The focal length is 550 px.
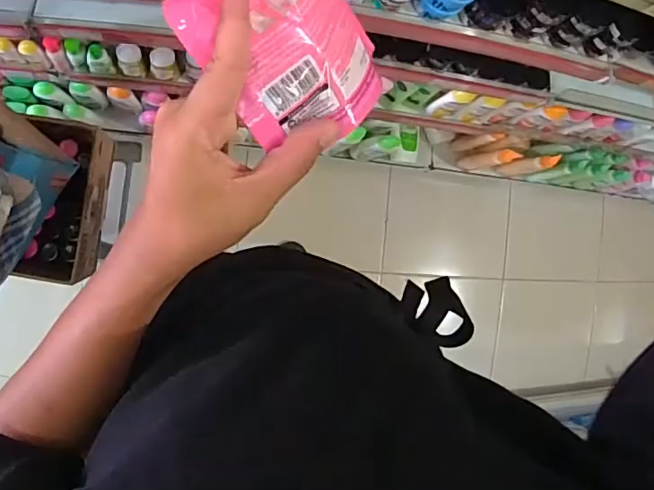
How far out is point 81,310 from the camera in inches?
12.51

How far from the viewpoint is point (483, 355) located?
169.4 cm

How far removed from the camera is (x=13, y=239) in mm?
424

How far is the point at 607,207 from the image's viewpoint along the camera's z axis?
1.798 metres

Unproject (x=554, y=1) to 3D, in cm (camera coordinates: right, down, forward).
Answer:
(30.8, -30.5, 62.5)

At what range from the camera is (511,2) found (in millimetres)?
642

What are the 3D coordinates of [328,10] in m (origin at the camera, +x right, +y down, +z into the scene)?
(0.003, -0.120, 0.265)

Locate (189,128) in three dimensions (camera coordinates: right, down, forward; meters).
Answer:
(-0.062, -0.053, 0.241)

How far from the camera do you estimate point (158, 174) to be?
263 mm

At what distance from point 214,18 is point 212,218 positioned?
9.9 centimetres

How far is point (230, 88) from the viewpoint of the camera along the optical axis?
24.1 centimetres

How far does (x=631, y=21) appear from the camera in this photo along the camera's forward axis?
25.13 inches

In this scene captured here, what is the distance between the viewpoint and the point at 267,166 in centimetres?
26.9
